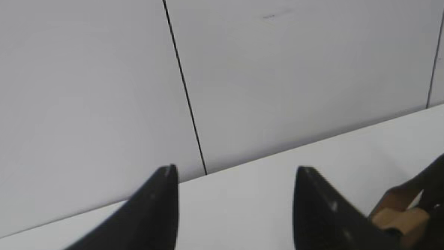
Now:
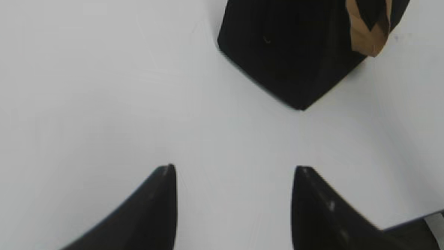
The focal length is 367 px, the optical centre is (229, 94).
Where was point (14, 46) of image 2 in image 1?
out of view
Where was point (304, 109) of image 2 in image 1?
out of view
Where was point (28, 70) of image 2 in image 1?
out of view
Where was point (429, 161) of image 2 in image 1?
out of view
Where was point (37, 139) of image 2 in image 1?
out of view
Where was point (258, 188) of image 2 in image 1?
out of view
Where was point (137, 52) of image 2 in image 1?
out of view
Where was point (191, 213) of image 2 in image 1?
out of view
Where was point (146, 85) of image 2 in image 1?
out of view
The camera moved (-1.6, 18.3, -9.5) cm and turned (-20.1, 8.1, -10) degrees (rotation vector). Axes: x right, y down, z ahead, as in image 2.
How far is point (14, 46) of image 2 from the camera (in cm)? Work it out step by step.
Same point in image 1: out of view, so can't triangulate
Depth by eye ≈ 47.1 cm
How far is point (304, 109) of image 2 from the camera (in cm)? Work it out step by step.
Same point in image 1: out of view, so can't triangulate
Depth by eye ≈ 41.6 cm
